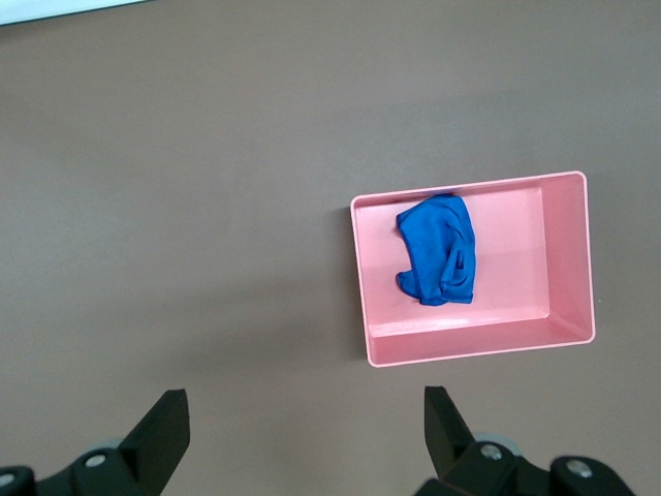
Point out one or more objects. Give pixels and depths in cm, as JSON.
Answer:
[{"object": "bin", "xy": [465, 346], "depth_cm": 59.4}]

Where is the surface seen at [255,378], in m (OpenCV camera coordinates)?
(-0.129, 0.216, 0.669)

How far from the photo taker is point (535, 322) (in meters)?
0.644

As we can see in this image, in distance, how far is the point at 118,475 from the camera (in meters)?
0.097

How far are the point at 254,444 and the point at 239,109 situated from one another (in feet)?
1.830

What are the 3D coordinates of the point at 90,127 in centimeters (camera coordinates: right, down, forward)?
(-38.7, -19.5, 63.2)

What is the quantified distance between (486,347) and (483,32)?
481 mm

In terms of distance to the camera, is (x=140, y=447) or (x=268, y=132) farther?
(x=268, y=132)

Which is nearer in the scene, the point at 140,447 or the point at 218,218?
the point at 140,447

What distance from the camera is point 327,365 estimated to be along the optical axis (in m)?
0.665

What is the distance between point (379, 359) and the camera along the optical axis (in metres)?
0.585

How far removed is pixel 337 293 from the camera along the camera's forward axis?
65.4cm

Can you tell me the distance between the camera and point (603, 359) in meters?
0.660

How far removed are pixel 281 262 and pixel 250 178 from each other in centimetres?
14.4

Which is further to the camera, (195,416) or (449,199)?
(195,416)

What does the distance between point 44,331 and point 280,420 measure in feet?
1.387

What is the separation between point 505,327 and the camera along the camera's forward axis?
0.643 m

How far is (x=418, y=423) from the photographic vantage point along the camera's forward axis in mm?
673
